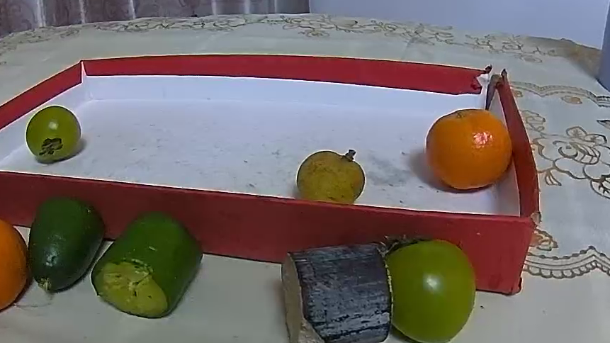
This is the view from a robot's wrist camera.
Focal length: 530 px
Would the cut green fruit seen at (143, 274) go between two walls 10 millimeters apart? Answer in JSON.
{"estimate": false}
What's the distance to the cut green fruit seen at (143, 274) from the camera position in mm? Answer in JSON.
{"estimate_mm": 185}
